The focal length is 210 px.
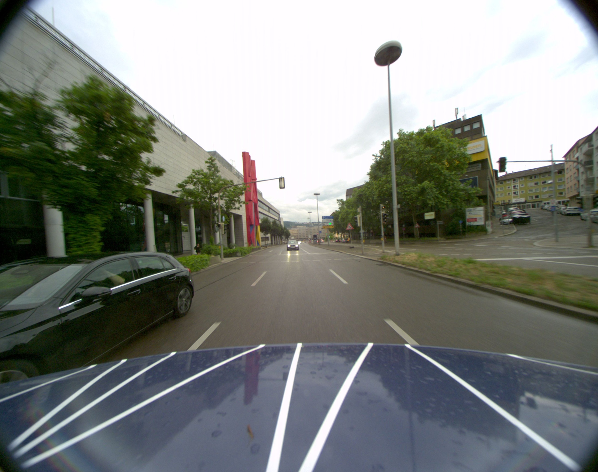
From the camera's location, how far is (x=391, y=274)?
8.56 metres

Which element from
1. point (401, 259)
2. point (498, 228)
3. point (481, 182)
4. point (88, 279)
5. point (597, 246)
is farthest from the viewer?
point (481, 182)

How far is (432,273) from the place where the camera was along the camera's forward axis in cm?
756

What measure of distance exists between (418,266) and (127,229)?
25.4 meters

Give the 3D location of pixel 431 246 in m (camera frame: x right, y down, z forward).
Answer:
(14.68, 0.94, 23.44)

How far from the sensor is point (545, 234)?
2415 cm

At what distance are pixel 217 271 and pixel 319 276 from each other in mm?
5863

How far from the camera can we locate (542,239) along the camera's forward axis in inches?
831

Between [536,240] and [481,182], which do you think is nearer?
[536,240]

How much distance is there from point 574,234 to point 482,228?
9.59 m

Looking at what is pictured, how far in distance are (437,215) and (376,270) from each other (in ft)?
122

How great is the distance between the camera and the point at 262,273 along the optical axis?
10.1 m

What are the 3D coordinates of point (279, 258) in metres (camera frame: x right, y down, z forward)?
(-1.76, 1.67, 17.52)

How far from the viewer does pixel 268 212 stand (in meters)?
77.6

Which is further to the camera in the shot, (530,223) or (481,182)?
(481,182)

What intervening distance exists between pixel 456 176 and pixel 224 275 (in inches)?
1409

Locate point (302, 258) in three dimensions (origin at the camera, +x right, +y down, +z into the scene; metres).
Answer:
(0.17, 1.63, 16.62)

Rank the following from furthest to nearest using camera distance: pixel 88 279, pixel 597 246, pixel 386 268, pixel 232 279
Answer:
pixel 597 246 > pixel 386 268 > pixel 232 279 > pixel 88 279

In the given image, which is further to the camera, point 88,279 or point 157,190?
point 157,190

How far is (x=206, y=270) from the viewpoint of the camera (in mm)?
11025

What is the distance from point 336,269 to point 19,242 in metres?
19.5

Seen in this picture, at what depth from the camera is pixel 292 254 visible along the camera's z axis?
2144 cm

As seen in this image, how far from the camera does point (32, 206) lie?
1211 cm
